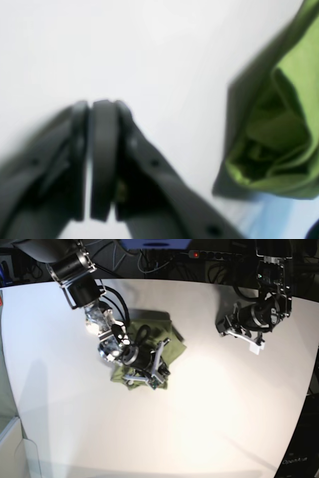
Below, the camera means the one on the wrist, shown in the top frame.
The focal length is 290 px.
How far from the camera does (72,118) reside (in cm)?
10.2

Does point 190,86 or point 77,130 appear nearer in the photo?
point 77,130

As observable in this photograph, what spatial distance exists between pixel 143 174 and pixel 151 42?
0.075 meters

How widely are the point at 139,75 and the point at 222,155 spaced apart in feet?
0.321

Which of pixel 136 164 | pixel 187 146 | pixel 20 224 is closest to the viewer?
pixel 20 224

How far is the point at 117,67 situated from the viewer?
130mm

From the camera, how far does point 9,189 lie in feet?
0.220

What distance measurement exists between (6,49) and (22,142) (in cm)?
3.9

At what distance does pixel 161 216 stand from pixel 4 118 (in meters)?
0.074

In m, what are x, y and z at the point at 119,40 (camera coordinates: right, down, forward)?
(-0.018, -0.034, 0.126)

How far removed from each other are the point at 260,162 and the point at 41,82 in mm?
167

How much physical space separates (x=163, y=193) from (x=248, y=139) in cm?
15.1

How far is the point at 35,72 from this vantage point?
10.8 centimetres

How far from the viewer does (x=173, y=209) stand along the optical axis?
70 millimetres

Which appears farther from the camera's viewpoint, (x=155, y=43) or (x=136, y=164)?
(x=155, y=43)

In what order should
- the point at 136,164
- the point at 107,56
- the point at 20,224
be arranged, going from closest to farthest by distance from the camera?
1. the point at 20,224
2. the point at 136,164
3. the point at 107,56

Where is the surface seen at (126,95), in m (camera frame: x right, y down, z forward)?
(-0.017, -0.012, 0.139)

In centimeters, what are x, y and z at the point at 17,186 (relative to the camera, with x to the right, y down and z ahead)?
(-3.7, 1.8, 6.9)

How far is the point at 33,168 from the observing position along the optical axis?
0.077 m

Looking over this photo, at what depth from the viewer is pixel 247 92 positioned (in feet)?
0.658

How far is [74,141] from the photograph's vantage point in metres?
0.091

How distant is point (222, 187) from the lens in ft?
0.739

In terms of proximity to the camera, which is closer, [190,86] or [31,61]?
[31,61]
